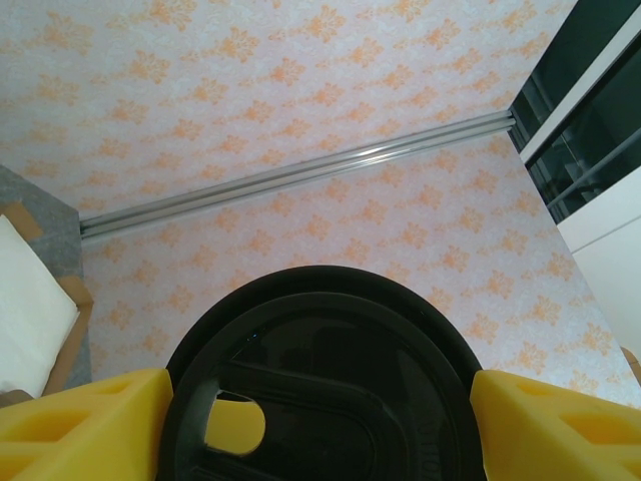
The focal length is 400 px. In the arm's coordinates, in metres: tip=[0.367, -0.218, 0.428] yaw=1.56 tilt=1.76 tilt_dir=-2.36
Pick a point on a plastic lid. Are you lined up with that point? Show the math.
Plastic lid: at (357, 371)
Going straight down, the gripper lands at: (320, 387)
Gap right in the image ≈ -0.002 m
Gap up in the image ≈ 0.001 m
Image right, in the arm's axes = (cos(yaw), sin(yaw)) = (cos(1.56), sin(1.56)) = (0.011, 1.000)
Image up, in the arm's axes = (-sin(yaw), cos(yaw)) = (-1.000, 0.011)
Move = gap right × image right + gap up × image up = -0.002 × (0.011, 1.000) + 0.001 × (-1.000, 0.011) = (-0.001, -0.002) m
New position = tip + move = (0.367, -0.218) + (-0.001, -0.002) = (0.366, -0.220) m
Distance to move = √((-0.001)² + (-0.002)²) = 0.002 m
Lined up (within 0.02 m)? 0.002 < 0.02, so yes
